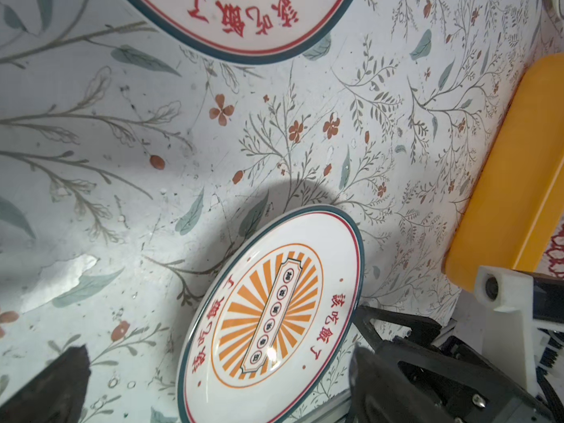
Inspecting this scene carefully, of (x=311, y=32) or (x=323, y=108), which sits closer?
(x=311, y=32)

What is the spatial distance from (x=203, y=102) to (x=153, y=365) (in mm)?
143

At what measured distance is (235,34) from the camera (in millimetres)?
116

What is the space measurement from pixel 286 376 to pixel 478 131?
38.1 centimetres

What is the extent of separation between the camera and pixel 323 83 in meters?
0.18

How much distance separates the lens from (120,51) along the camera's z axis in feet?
0.31

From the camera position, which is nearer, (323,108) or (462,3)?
(323,108)

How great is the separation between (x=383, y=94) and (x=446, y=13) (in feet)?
0.32

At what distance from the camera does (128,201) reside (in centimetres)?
11.2

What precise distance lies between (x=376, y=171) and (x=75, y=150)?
0.779ft

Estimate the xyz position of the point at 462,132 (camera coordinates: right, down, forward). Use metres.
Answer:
(0.207, -0.088, 0.382)

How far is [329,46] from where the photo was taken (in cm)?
17.8

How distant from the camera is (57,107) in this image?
83 mm

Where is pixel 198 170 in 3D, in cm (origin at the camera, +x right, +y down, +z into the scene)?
(-4.4, -2.0, 13.4)

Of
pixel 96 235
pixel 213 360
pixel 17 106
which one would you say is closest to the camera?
pixel 17 106

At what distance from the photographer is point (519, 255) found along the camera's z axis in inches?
16.79

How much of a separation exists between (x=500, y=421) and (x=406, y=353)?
0.06 m

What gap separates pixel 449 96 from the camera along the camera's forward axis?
0.33 m

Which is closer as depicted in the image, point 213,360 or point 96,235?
point 96,235

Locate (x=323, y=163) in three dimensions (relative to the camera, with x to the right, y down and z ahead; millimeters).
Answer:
(27, -33, 208)

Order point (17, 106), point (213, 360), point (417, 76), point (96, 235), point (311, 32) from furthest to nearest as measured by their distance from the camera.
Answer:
point (417, 76) → point (213, 360) → point (311, 32) → point (96, 235) → point (17, 106)

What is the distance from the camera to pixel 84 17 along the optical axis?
0.08 m

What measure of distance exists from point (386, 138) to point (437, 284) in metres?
0.35
